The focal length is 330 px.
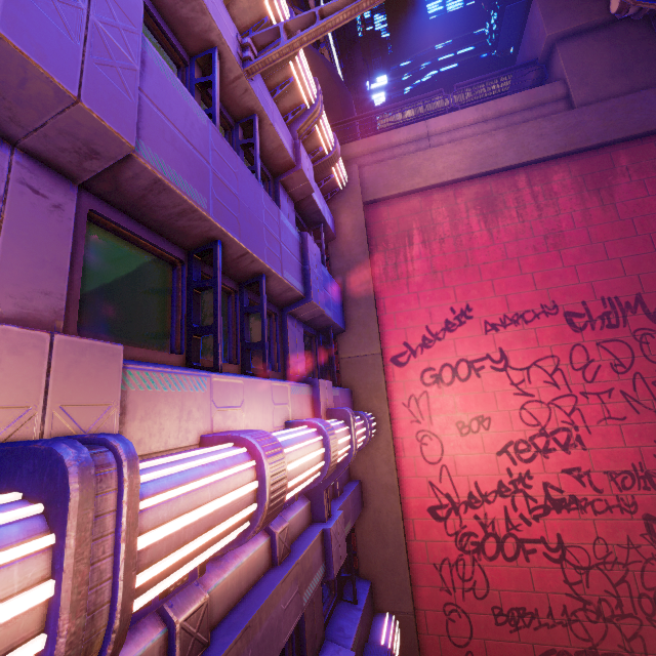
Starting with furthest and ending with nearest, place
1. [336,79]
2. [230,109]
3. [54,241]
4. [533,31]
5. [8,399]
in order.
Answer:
1. [336,79]
2. [533,31]
3. [230,109]
4. [54,241]
5. [8,399]

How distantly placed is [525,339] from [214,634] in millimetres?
8660

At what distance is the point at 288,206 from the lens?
752 cm

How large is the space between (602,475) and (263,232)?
9106 millimetres

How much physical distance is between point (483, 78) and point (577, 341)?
9.23 meters

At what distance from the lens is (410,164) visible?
33.6 ft

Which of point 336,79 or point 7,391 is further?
point 336,79

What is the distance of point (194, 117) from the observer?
140 inches

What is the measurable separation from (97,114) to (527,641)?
11539 mm

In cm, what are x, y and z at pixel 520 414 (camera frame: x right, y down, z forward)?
(482, 217, 823)

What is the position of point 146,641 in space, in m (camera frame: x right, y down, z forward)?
(-1.36, 2.34, 2.46)

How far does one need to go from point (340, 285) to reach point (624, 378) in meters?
7.43

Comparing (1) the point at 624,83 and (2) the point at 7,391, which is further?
(1) the point at 624,83

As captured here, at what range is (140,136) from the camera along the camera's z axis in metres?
2.74

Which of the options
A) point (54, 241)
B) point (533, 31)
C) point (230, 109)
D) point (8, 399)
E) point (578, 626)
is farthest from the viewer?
point (533, 31)

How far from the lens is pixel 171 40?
4.29 meters

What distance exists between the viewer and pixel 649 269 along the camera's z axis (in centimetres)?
809

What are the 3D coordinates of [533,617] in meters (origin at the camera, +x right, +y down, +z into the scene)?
(4.62, 6.51, 7.38)

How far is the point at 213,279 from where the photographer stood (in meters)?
3.82

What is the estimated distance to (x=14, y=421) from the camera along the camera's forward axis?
1.51 m

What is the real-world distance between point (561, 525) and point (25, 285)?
10334 mm

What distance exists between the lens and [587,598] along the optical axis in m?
7.18

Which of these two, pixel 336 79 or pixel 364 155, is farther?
pixel 336 79
